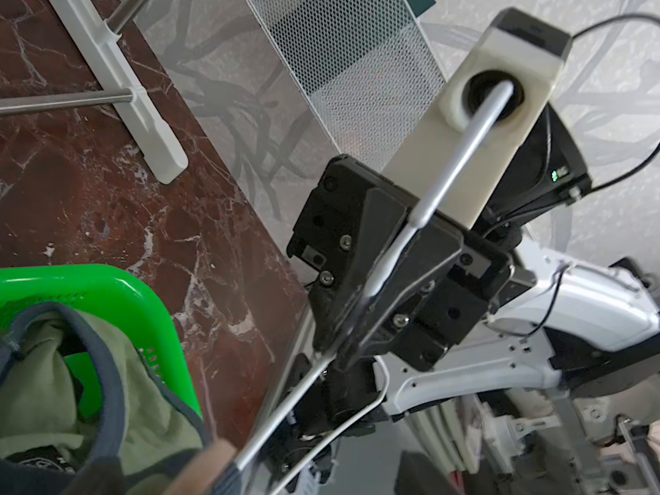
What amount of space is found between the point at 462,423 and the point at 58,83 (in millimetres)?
1012

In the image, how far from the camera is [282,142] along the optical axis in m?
0.779

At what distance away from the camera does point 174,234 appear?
54.0 centimetres

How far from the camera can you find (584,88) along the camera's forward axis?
0.680m

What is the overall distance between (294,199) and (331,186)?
0.616 metres

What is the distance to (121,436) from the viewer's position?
217 millimetres

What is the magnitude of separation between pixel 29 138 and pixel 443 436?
3.213ft

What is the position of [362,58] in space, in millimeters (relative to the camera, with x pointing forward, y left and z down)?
(614, -41, -259)

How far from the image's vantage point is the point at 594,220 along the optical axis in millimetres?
751

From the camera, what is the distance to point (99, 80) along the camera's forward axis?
1.707 ft

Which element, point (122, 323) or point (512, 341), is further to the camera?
point (512, 341)

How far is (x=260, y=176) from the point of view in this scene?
2.673 ft

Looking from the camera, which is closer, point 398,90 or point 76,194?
point 76,194

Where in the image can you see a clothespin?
(184, 487)

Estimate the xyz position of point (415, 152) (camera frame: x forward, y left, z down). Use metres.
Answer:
(0.206, -0.038, -0.043)

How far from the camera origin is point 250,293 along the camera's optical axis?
2.104 feet

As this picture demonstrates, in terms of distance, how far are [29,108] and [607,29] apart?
29.65 inches

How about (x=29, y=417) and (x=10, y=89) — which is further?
(x=10, y=89)
